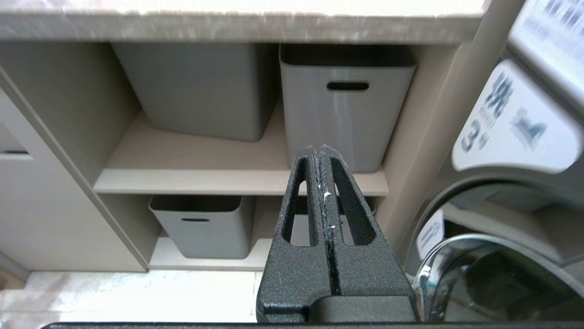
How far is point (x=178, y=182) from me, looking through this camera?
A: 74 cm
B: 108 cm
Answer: A
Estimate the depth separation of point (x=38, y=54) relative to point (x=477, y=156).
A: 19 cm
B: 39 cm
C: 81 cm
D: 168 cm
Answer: A
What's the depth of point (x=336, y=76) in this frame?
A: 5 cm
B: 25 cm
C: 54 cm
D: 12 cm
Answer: C
